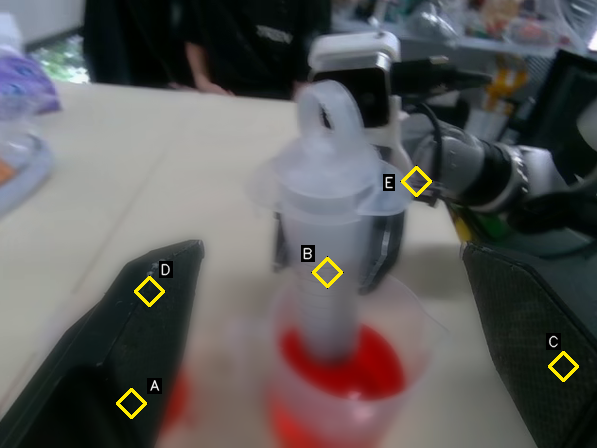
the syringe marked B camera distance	0.152m
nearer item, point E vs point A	Point A
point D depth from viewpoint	0.070m
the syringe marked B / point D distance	0.091m
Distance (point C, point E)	0.154m
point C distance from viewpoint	0.064m
